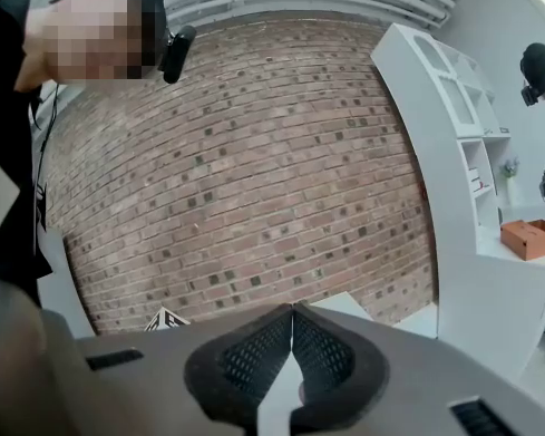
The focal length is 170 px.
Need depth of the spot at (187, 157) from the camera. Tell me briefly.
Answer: Maybe 731 millimeters.
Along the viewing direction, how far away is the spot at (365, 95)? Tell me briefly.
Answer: 713 millimeters or so.
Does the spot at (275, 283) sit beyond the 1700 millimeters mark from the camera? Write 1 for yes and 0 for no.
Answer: 0
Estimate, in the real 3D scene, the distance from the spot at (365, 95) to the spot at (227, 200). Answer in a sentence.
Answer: It comes to 897 millimeters.
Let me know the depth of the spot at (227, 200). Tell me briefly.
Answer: Estimated at 725 millimeters.
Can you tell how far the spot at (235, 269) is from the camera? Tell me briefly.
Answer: Looks like 723 millimeters.
